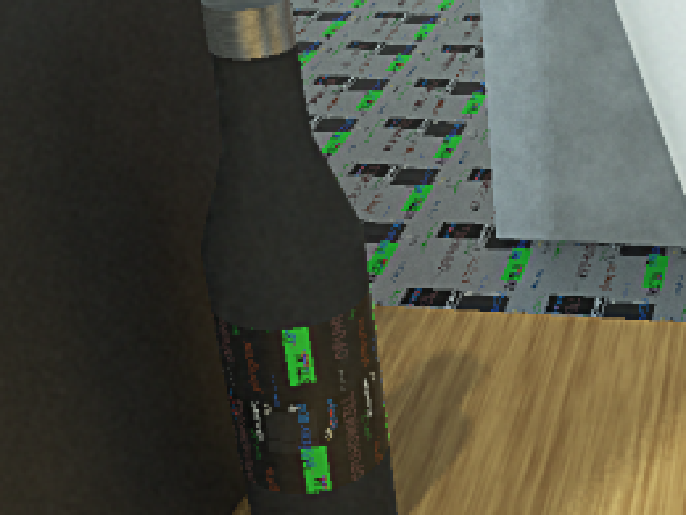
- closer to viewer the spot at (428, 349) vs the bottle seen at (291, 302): bottle seen at (291, 302)
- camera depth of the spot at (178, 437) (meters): 0.540
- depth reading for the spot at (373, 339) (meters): 0.522
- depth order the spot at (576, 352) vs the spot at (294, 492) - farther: spot at (576, 352)
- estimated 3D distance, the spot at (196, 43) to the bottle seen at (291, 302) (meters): 0.112
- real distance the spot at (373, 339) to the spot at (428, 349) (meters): 0.168
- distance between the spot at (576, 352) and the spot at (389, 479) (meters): 0.157
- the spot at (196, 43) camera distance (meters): 0.528
